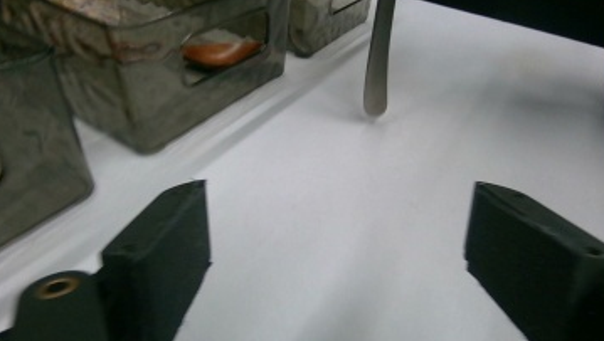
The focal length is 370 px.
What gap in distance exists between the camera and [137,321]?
2.59 inches

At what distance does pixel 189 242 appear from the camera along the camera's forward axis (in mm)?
82

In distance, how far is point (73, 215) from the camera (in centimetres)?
18.2

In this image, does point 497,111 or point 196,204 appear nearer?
point 196,204

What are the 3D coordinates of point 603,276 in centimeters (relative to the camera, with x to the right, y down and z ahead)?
(5.3, 1.9, 6.2)

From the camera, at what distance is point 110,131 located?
222 millimetres

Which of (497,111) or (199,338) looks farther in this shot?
(497,111)

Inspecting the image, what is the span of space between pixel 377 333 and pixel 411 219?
0.241 feet

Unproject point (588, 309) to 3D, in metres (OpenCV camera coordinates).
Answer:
(0.052, 0.025, 0.064)

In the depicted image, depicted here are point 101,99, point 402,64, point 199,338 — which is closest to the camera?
point 199,338

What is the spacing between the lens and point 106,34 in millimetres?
171

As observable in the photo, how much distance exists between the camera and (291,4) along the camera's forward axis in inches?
12.52

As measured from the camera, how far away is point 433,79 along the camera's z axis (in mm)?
341

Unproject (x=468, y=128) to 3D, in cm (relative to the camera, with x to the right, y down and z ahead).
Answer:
(13.1, -3.3, 28.5)

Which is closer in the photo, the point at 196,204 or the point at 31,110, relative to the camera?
the point at 196,204

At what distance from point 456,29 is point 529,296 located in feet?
1.487

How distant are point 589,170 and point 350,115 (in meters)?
0.178

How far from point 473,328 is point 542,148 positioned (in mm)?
179

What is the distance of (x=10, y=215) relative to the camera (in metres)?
0.157

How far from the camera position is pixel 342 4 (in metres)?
0.358

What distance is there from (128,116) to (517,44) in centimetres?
44.2

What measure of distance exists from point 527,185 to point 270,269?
18.2 cm

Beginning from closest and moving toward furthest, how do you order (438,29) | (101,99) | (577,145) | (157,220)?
(157,220) → (101,99) → (577,145) → (438,29)
